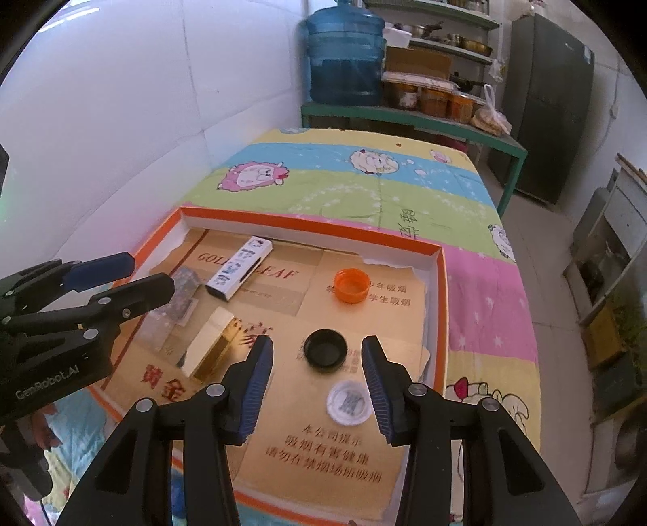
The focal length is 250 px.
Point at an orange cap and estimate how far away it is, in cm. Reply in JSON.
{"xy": [350, 285], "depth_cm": 21.6}
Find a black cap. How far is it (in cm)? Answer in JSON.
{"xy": [325, 348], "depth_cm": 17.0}
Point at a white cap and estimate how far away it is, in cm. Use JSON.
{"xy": [350, 402], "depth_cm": 14.8}
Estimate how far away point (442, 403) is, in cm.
6.7
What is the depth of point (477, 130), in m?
0.606
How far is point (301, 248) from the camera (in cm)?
25.3
